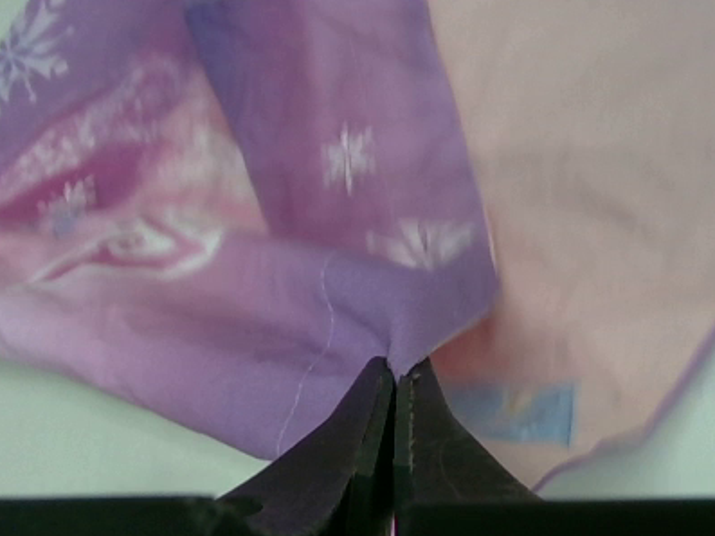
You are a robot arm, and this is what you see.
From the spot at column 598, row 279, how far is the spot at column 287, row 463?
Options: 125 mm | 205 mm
205 mm

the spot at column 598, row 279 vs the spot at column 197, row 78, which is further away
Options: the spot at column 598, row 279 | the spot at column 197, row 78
the spot at column 197, row 78

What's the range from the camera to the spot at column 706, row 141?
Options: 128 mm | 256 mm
256 mm

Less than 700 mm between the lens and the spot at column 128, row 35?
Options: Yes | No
Yes

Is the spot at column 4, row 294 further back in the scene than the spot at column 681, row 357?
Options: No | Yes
Yes

